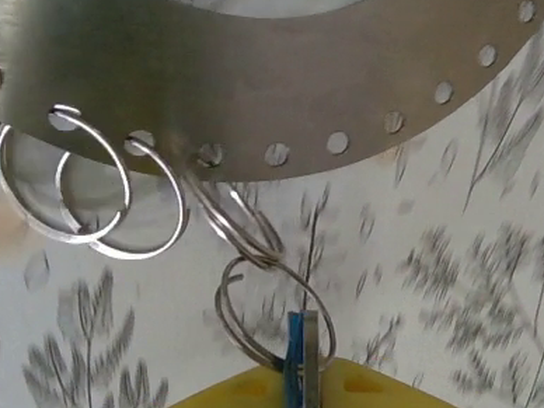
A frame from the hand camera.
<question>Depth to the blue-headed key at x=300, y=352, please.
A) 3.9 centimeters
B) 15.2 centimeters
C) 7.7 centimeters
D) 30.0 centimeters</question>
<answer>C</answer>
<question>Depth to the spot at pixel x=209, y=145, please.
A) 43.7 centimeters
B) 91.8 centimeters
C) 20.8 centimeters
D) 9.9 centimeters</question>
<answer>D</answer>
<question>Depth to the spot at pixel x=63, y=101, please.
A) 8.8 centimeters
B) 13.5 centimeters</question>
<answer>A</answer>
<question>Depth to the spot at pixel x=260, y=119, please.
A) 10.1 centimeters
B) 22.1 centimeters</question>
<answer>A</answer>
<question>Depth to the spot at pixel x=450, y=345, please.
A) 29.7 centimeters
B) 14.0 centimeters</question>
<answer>B</answer>
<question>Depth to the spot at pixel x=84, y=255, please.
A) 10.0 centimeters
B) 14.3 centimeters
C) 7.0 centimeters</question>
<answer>A</answer>
